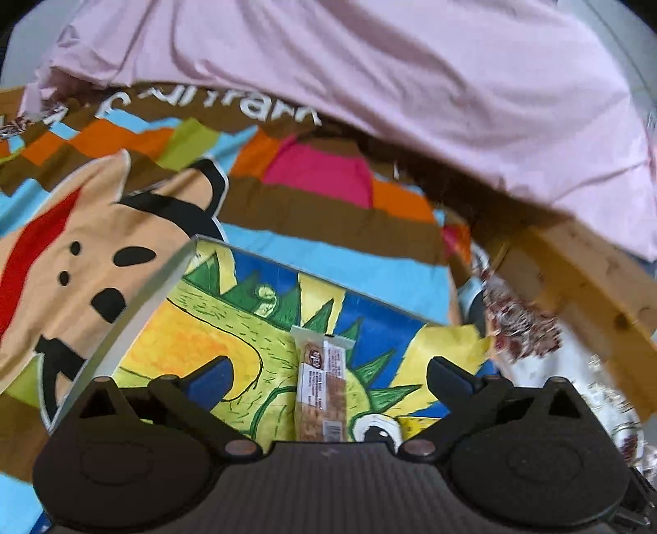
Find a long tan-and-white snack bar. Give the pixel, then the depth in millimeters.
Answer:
[319, 386], 228 millimeters

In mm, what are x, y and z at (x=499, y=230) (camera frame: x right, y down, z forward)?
(365, -120, 583)

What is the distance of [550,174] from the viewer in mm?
419

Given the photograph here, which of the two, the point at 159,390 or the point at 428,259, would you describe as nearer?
the point at 159,390

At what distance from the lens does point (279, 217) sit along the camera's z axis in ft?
1.17

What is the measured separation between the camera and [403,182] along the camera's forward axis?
481 millimetres

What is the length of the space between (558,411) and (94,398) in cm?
14.7

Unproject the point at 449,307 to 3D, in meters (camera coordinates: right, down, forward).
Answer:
(0.156, 0.028, 0.379)

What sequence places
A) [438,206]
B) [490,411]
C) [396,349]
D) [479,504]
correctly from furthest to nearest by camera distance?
1. [438,206]
2. [396,349]
3. [490,411]
4. [479,504]

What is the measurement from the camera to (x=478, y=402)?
0.252 ft

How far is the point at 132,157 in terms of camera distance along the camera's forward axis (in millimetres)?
281

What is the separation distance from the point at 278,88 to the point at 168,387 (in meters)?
0.48

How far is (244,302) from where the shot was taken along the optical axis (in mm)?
301

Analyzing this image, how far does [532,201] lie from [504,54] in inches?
10.87

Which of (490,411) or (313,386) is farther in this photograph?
(313,386)

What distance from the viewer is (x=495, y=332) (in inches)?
14.92

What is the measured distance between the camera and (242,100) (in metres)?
0.39

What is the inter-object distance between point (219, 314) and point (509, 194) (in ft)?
1.65
